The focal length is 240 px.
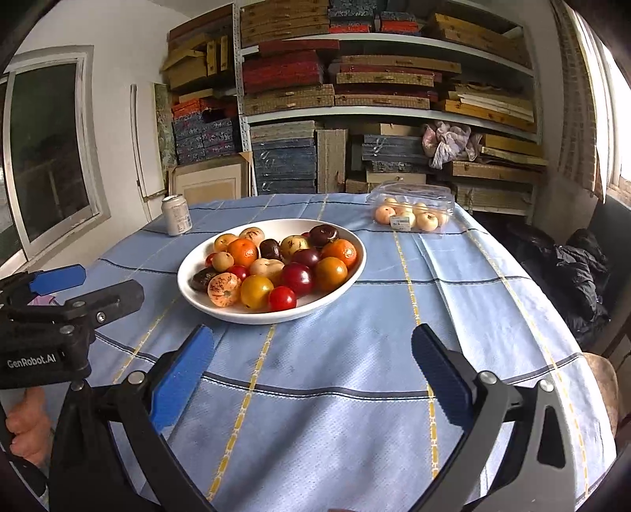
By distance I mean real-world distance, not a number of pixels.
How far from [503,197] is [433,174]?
1.560 ft

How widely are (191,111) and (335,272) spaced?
1744 mm

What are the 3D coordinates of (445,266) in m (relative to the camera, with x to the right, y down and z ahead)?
(0.200, 0.011, 0.325)

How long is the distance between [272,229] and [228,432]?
0.34 meters

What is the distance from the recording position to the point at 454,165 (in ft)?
3.40

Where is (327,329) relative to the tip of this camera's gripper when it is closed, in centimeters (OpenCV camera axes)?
(1.5, 3.7, 11.9)

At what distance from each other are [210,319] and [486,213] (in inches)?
59.71

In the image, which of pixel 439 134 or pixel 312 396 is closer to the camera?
pixel 312 396

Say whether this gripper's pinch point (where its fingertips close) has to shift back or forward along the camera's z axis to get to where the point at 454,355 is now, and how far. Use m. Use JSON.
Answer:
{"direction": "back", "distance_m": 0.055}

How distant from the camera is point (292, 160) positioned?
1.36m

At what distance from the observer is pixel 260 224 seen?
42.9 cm

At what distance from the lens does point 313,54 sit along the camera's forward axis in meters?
0.92

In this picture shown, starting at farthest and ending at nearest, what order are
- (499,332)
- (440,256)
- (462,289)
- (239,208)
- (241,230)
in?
(239,208) > (241,230) > (440,256) > (462,289) > (499,332)

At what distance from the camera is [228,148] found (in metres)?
1.42

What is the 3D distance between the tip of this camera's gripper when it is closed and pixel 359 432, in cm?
10.2

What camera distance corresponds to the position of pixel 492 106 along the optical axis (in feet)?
2.84

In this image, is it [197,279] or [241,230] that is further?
[241,230]

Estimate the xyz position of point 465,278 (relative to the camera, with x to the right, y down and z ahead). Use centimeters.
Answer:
(21.9, 2.7, 29.6)

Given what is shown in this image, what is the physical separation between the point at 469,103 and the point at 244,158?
1338mm

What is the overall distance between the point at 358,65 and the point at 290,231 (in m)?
1.24

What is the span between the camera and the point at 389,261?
353 mm

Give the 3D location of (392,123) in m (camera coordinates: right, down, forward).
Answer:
(0.479, -0.807, 1.215)

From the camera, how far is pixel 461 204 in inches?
45.99

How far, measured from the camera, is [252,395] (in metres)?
0.18

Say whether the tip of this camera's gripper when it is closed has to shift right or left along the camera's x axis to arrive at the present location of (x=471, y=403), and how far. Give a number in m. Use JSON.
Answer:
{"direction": "right", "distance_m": 0.049}

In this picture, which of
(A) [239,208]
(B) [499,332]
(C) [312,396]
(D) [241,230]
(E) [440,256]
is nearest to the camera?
(C) [312,396]

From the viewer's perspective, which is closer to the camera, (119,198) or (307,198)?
(307,198)
